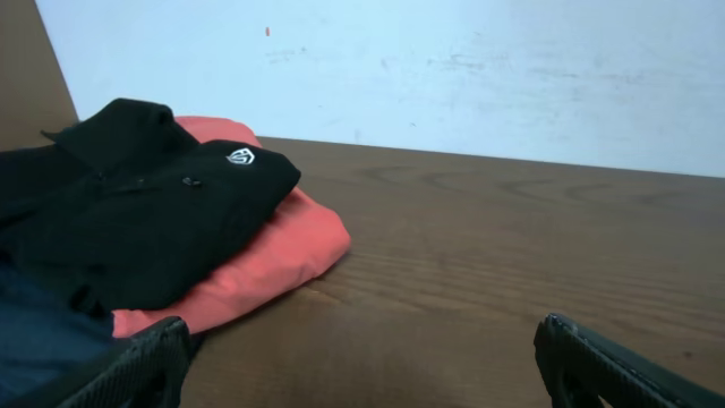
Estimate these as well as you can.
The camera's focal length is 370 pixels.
between the coral-red folded garment @ (x=288, y=255) and the surface at (x=117, y=279) which is further from camera
The coral-red folded garment @ (x=288, y=255).
how far away is the black collared shirt @ (x=135, y=215) from the camera in this shot
Measure in centimeters. No need to be exact.
24 cm.
The navy-blue folded garment @ (x=33, y=339) vs the surface at (x=236, y=155), which is nearer the lens?
The navy-blue folded garment @ (x=33, y=339).
In this picture, how far from the camera is the surface at (x=700, y=116), in centimeters? No need to be exact.
53 cm.
Find the distance between the surface at (x=105, y=330) and the camera. Measure in centimeters. No need to be exact.
23 cm.
Work out whether the surface at (x=365, y=365) or the surface at (x=74, y=23) is the more distant one.
The surface at (x=74, y=23).
